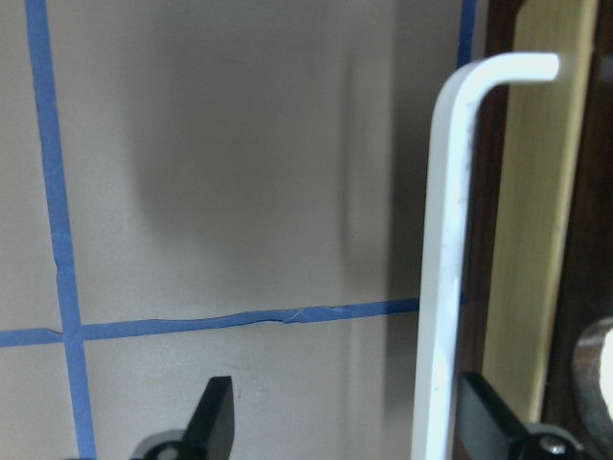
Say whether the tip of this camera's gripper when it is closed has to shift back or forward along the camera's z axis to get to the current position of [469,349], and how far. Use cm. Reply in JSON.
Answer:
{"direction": "forward", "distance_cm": 2.1}

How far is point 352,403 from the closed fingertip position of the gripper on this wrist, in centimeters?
17.3

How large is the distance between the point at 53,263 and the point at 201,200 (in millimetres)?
89

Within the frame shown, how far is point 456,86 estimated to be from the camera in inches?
4.80

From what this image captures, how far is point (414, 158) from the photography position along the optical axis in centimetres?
28.8

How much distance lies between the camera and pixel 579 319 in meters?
0.13

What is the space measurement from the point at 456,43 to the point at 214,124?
0.520 feet

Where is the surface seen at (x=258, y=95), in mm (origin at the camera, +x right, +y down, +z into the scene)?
(-29, -78, 255)

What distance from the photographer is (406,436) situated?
0.34 metres

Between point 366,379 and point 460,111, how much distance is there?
24.0 centimetres

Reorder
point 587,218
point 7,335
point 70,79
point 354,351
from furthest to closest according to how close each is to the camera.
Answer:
1. point 354,351
2. point 7,335
3. point 70,79
4. point 587,218

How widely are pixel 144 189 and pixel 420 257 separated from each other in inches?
7.20

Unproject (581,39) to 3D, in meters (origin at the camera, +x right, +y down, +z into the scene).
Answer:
(0.072, -0.050, 0.116)

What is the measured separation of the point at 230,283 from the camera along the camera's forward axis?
0.28 metres

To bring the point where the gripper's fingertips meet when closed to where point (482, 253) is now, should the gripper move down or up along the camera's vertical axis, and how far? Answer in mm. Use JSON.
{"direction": "up", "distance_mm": 49}

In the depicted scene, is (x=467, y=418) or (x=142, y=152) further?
(x=142, y=152)

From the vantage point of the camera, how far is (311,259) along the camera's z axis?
11.27 inches

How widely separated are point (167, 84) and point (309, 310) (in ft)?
0.53

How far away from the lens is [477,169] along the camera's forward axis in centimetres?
15.9

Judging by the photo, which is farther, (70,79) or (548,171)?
(70,79)

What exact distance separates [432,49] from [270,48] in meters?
0.10

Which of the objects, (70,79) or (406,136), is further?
(406,136)

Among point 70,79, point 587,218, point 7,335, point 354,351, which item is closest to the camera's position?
point 587,218

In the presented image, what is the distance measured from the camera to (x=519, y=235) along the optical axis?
5.71 inches

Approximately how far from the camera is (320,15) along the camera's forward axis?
25.3 cm

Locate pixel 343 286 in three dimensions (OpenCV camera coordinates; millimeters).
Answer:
(23, 36, 296)

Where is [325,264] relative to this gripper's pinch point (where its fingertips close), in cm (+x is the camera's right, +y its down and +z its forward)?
(-0.2, -3.6, 12.9)
